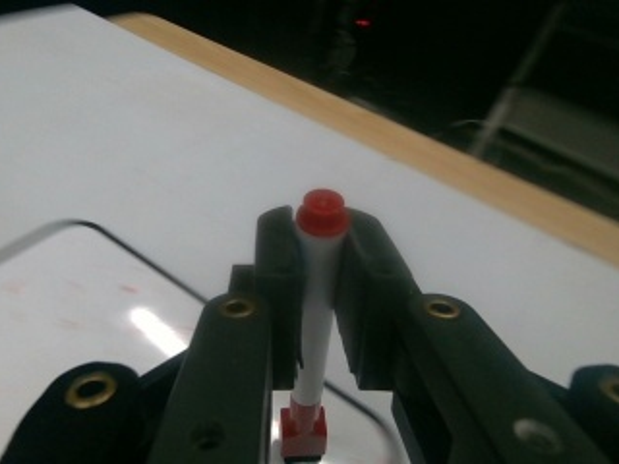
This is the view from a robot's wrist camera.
Please compare the surface at x=248, y=207 and the white marker near x=316, y=290 and say which is nearer to the camera.
=> The white marker near x=316, y=290
Please compare the surface at x=366, y=86 and the surface at x=12, y=347 and say which is nearer to the camera.
=> The surface at x=12, y=347
Please compare the surface at x=474, y=420 and the surface at x=494, y=60 and say which is nearer to the camera.
=> The surface at x=474, y=420
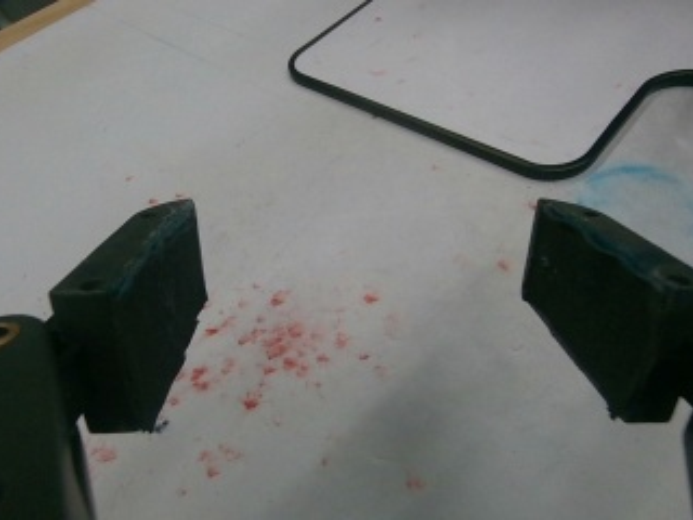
Please compare the surface at x=633, y=211 and the surface at x=241, y=492 and say which is nearer to the camera.
=> The surface at x=241, y=492
Please compare the surface at x=544, y=269 and the surface at x=477, y=241 and say which is nearer to the camera.
=> The surface at x=544, y=269
Please compare the surface at x=55, y=271 and the surface at x=683, y=323 and say which is nearer to the camera.
=> The surface at x=683, y=323
